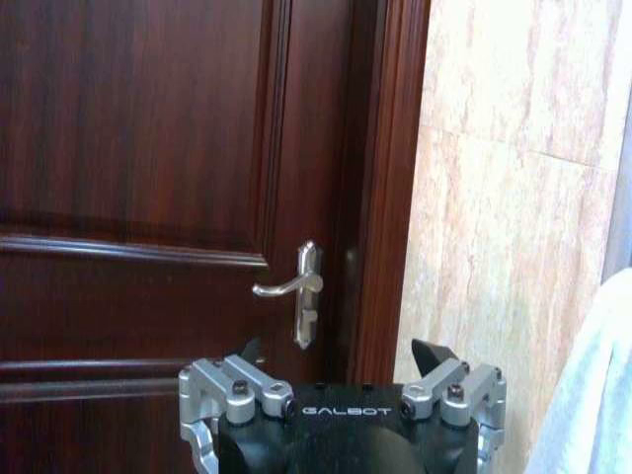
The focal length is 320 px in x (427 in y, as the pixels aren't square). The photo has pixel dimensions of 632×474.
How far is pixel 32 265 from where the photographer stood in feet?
1.474

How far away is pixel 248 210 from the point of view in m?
0.541

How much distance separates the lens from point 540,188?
1.975 feet

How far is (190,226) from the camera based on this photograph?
514mm

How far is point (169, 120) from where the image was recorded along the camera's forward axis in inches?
19.40

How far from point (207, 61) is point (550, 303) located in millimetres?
711

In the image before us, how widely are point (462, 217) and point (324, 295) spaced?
0.852 feet

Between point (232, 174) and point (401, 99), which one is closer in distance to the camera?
point (401, 99)

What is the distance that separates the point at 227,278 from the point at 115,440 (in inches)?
10.16

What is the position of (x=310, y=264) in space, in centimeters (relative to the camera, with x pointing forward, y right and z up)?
(56.6, -2.1, -3.5)

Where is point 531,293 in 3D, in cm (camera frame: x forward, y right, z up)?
(61.5, 40.1, -8.1)

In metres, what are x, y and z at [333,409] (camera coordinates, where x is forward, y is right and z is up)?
(0.127, 0.004, -0.051)

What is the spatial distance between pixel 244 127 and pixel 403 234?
28.7cm

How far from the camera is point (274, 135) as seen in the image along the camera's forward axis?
0.543m

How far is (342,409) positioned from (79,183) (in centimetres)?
50.5

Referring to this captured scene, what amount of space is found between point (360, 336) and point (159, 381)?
1.081 ft

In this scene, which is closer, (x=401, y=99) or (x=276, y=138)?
(x=401, y=99)

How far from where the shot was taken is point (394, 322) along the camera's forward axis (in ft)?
1.644

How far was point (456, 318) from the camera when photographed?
563 mm

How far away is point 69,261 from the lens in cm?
46.2

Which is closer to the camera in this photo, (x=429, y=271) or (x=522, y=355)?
(x=429, y=271)
